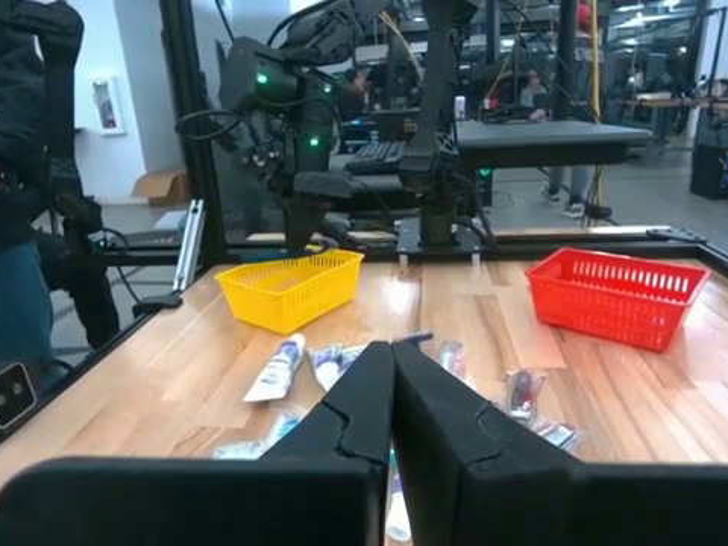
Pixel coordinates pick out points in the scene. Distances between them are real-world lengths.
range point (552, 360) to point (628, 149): 78.4 centimeters
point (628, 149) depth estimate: 105.5 centimeters
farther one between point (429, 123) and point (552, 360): point (429, 123)
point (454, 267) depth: 72.5 centimeters
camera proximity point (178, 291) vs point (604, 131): point (178, 291)
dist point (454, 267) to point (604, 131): 61.7 centimeters
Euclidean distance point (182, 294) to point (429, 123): 42.3 centimeters
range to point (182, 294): 67.7 centimeters
